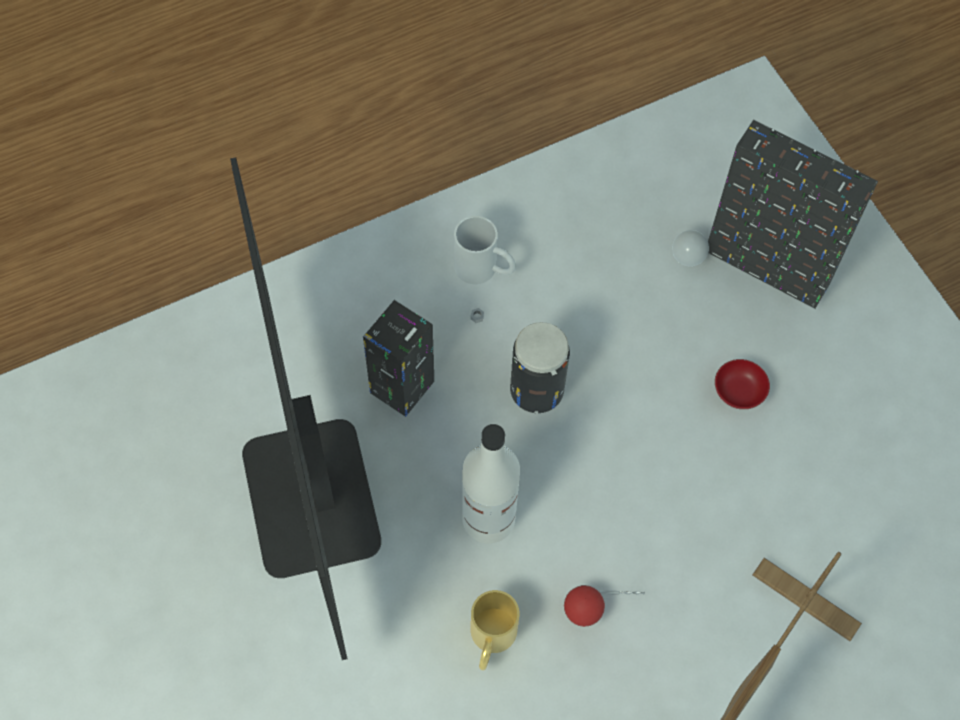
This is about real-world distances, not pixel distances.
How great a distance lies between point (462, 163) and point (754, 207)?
3.503ft

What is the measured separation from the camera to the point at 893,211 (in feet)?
9.951

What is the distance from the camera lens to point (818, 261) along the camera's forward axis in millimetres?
2136

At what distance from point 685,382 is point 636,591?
0.340m

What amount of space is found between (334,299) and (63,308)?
0.903 metres

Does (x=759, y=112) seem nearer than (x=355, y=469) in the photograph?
No

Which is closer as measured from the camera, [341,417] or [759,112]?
[341,417]

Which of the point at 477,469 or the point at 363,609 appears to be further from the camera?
the point at 363,609

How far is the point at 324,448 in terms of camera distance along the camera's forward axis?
211.6 cm

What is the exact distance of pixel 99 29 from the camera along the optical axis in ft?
10.557

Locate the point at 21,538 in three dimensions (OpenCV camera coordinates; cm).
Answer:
(-65.2, 25.4, 205.8)

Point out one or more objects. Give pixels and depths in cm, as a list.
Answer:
- jar [539,367]: 202.3 cm

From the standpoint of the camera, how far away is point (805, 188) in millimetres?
2016

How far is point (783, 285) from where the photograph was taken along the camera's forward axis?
2237 millimetres

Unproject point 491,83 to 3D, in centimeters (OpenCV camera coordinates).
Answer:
(2.5, -60.5, 316.6)

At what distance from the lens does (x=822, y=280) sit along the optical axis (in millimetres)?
2169

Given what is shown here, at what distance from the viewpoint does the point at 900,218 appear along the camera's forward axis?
302.6 cm

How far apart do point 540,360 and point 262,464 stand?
0.435 metres
